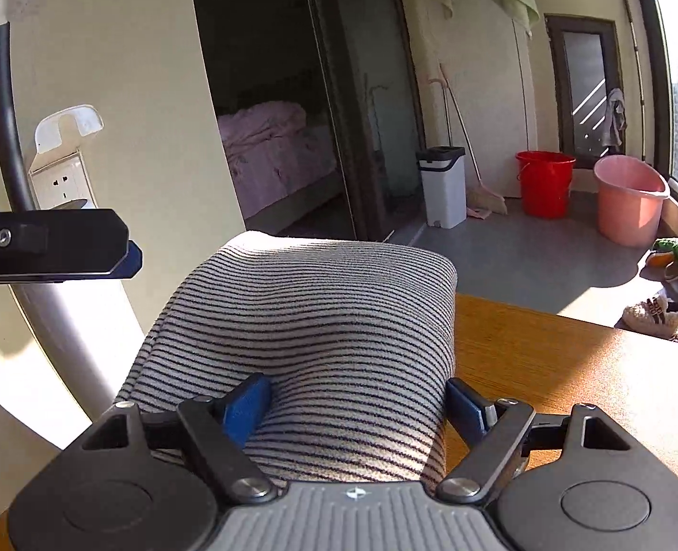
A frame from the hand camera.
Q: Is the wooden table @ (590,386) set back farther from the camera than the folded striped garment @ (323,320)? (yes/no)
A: yes
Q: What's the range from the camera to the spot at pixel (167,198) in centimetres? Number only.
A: 58.0
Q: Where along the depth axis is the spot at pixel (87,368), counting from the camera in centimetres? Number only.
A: 24.8
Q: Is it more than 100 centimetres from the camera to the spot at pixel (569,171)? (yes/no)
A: yes
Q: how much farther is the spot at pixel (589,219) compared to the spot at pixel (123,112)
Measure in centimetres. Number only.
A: 104.1
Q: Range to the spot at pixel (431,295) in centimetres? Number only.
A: 15.3
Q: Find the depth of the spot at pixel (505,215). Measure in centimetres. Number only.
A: 175.1
